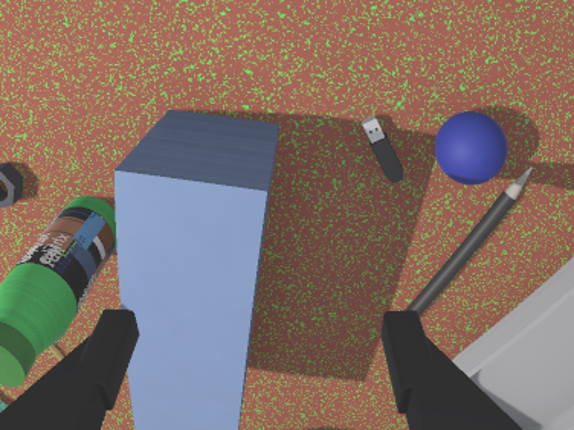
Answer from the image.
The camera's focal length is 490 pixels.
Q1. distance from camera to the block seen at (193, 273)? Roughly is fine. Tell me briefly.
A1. About 212 millimeters.

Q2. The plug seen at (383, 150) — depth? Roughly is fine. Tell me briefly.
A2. 261 millimeters, roughly.

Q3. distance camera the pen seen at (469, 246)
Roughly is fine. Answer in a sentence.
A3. The camera is 289 millimeters from the pen seen at (469, 246).

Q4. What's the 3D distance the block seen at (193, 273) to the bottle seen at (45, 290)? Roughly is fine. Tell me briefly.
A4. About 77 millimeters apart.

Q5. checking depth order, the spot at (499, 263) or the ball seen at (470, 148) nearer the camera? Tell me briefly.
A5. The ball seen at (470, 148), by the look of it.

